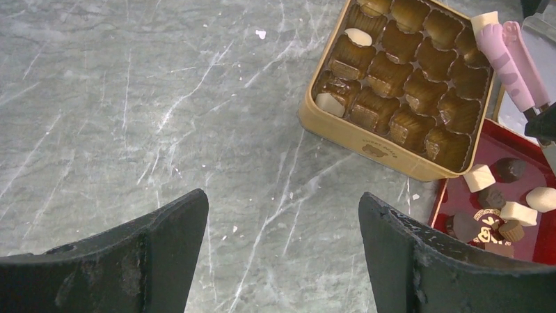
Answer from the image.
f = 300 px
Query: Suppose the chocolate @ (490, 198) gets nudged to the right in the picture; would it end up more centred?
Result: No.
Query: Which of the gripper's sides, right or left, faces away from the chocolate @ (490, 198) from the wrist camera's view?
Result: Left.
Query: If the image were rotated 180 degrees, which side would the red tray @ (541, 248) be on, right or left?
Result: Left.
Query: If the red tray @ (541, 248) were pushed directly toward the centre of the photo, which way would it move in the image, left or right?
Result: Left.
